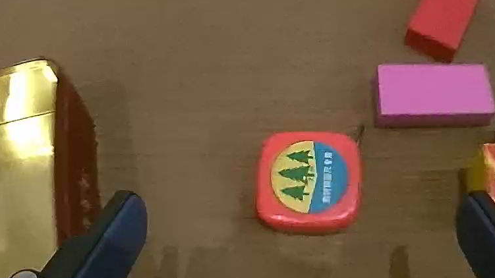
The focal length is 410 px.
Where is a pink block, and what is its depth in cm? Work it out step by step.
Location: (423, 93)
Opposite edges: (436, 64), (436, 126)
Size in the image = 126 - 64 = 62 px
True size ≈ 3.1 cm
Depth = focal length * true size / size in the image = 410 * 3.1 / 62 = 20.5 cm
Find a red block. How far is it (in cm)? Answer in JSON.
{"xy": [437, 25], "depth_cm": 21.6}
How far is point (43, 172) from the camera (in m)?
0.19
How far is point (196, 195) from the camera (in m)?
0.19
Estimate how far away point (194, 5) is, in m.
0.25
